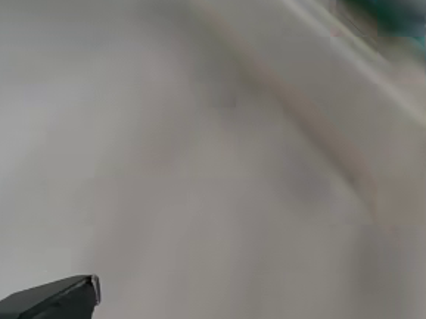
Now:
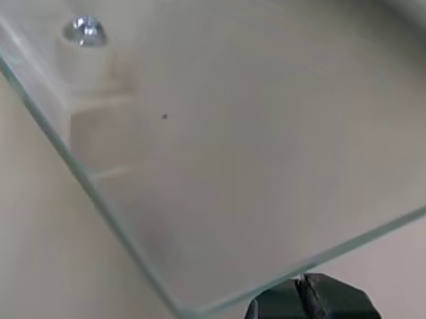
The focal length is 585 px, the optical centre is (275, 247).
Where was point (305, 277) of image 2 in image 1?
on the gripper
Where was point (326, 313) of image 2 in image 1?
on the gripper
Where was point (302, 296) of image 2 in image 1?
on the gripper
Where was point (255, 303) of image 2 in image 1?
on the gripper
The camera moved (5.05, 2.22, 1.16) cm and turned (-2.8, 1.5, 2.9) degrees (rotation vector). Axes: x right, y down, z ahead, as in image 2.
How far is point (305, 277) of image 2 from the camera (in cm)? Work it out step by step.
In image 1: it moves with the camera, so can't triangulate
Depth: about 9.1 cm
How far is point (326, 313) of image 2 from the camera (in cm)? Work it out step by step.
In image 1: it moves with the camera, so can't triangulate
Depth: about 7.7 cm
